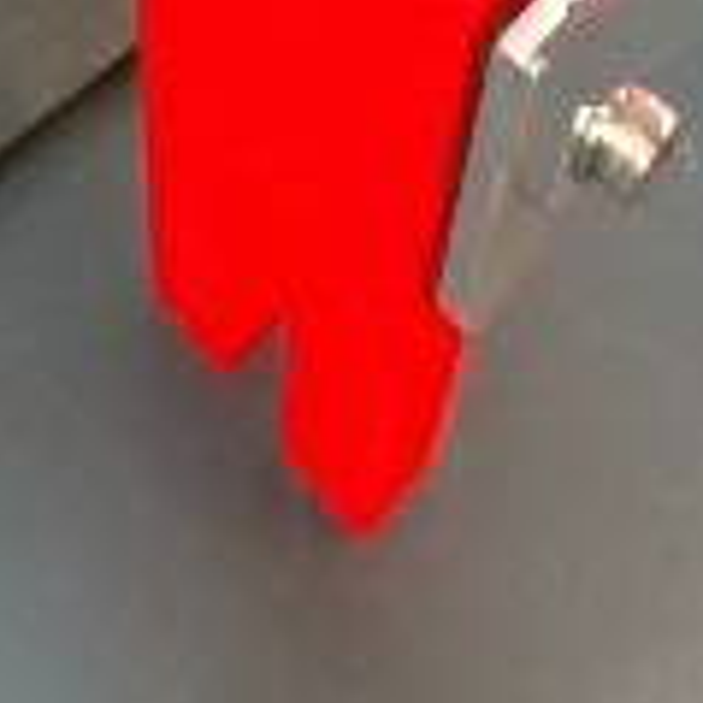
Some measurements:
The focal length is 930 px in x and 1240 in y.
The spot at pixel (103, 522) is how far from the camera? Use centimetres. That's 17.8 cm.
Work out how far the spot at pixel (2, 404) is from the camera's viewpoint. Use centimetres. The spot at pixel (2, 404) sits about 18.5 cm away.
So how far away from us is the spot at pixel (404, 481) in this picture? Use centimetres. Roughly 18.5 cm.
